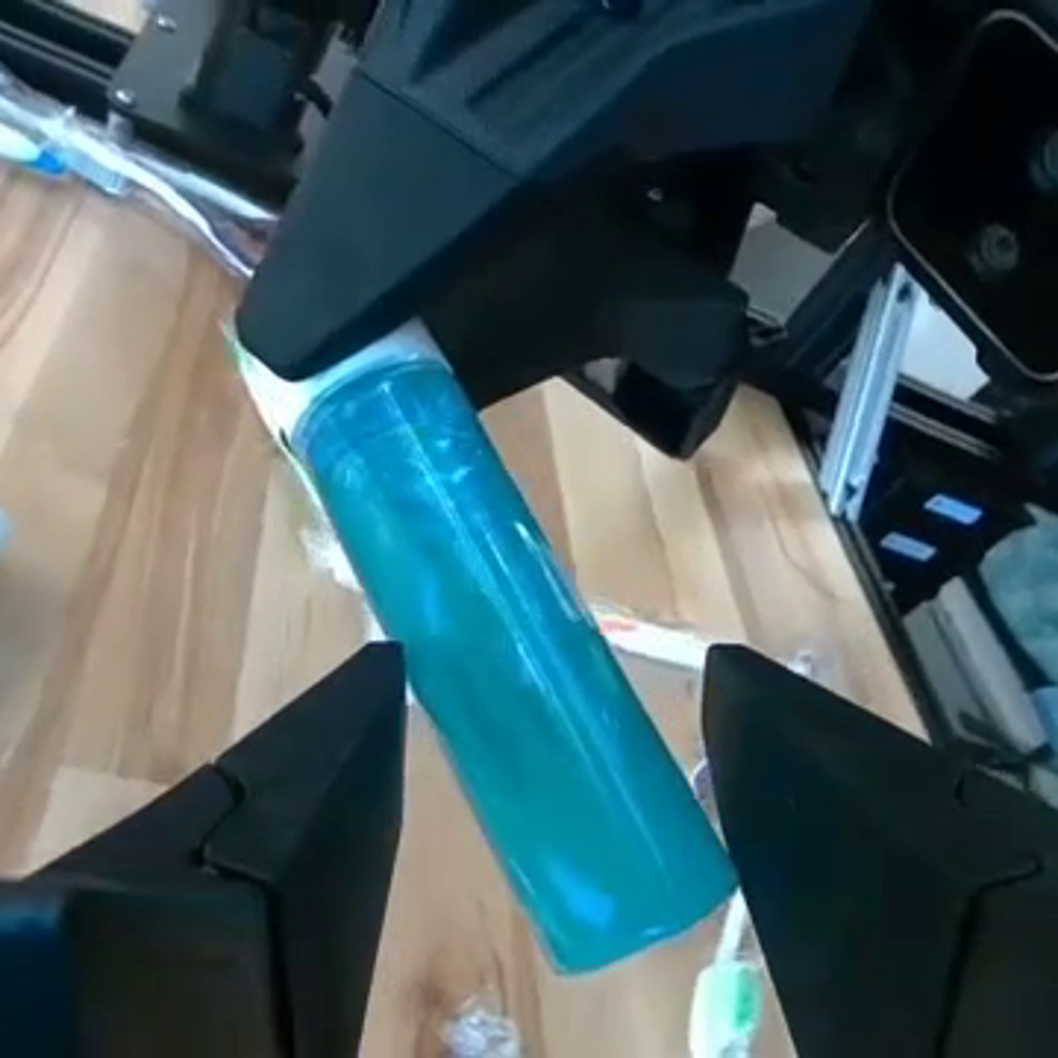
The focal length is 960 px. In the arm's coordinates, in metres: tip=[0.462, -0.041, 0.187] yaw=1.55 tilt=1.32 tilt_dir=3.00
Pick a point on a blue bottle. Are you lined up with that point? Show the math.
Blue bottle: at (501, 692)
Spot straight below the gripper: (549, 710)
Error right in the picture: about -0.006 m
Error up in the picture: about 0.002 m
Picture right, in the arm's axes = (cos(yaw), sin(yaw)) = (cos(1.55), sin(1.55)) = (0.021, 1.000)
Picture up, in the arm's axes = (-sin(yaw), cos(yaw)) = (-1.000, 0.021)
Move = error right * picture right + error up * picture up = -0.006 * (0.021, 1.000) + 0.002 * (-1.000, 0.021) = (-0.002, -0.006) m
New position = tip + move = (0.462, -0.041) + (-0.002, -0.006) = (0.460, -0.047) m
Distance to move = sqrt((-0.002)^2 + (-0.006)^2) = 0.006 m
Lined up (within 0.02 m)? 0.006 < 0.02, so yes
